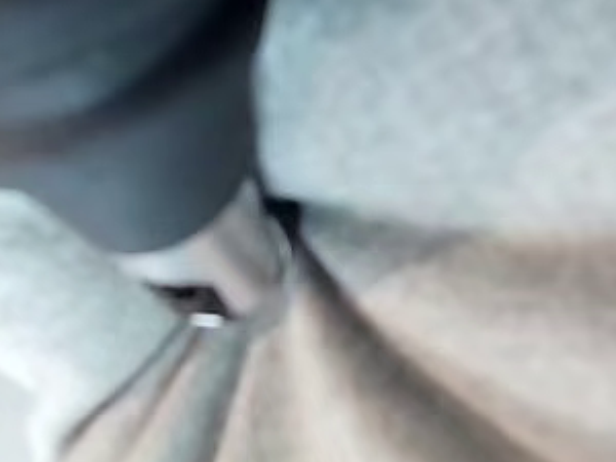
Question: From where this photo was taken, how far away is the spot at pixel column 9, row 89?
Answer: ~6.2 cm

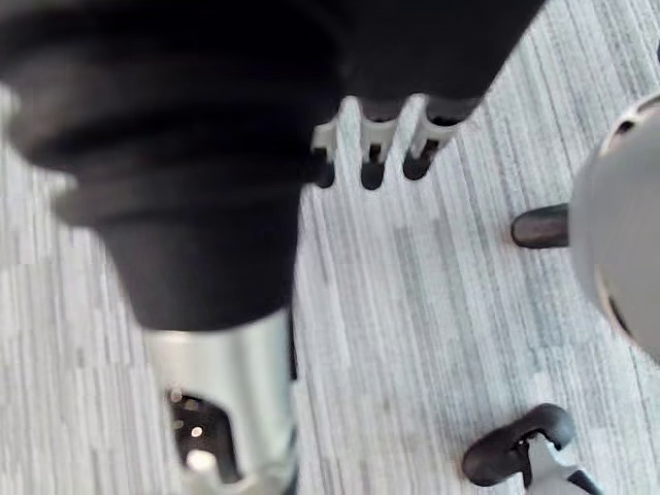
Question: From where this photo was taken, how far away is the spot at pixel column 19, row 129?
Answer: ~7.8 cm

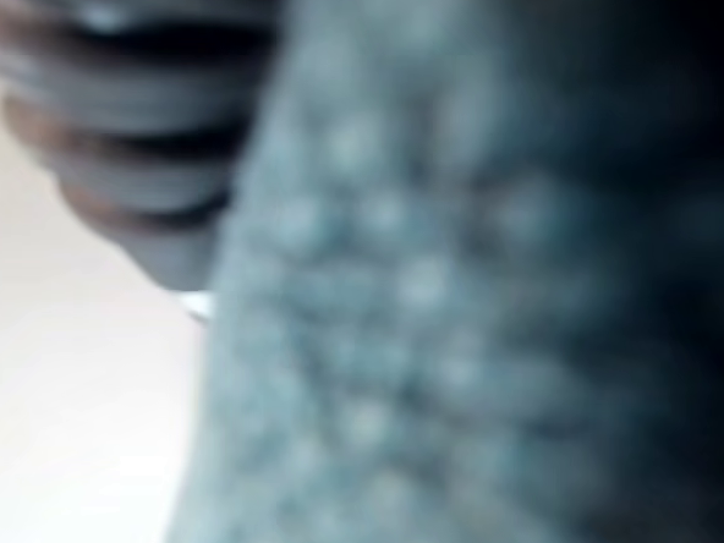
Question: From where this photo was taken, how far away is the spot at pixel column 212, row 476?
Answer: ~8.6 cm

